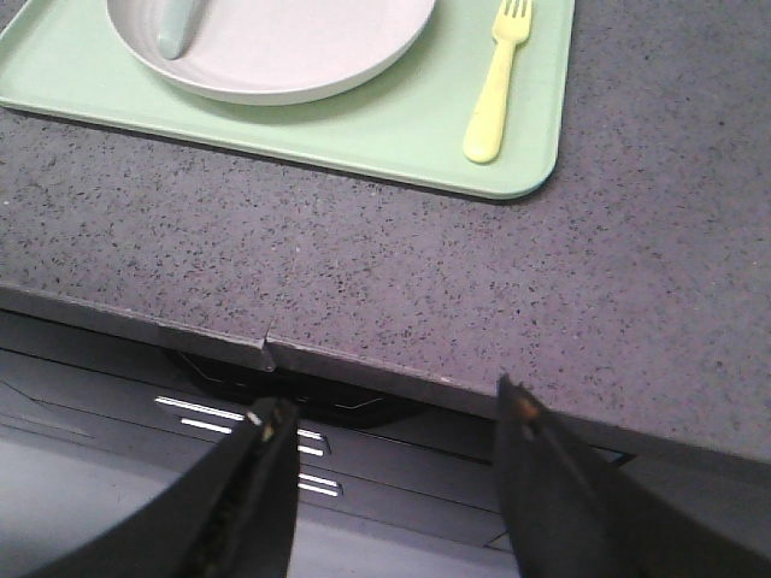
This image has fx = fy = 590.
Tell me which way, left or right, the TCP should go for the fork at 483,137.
right
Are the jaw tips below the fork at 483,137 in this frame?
yes
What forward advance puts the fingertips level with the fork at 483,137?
around 278mm
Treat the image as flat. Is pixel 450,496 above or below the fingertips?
below
